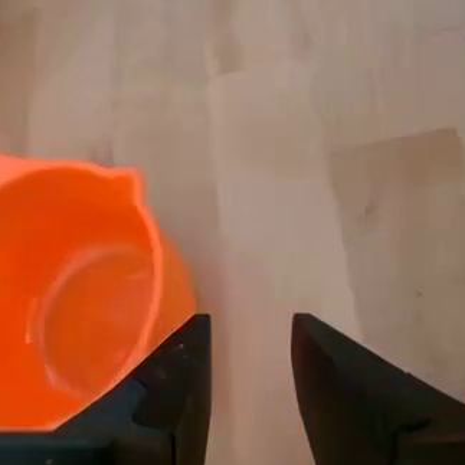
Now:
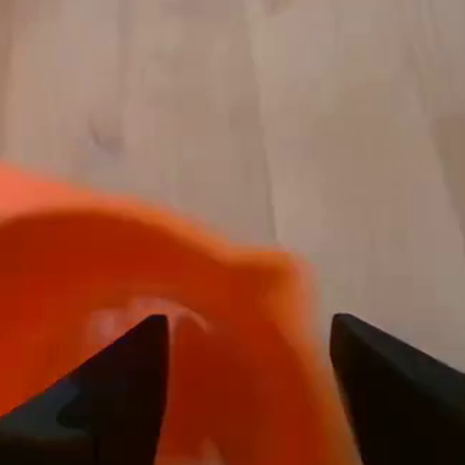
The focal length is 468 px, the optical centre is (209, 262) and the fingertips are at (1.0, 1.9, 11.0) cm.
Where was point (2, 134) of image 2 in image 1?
[27, 150]
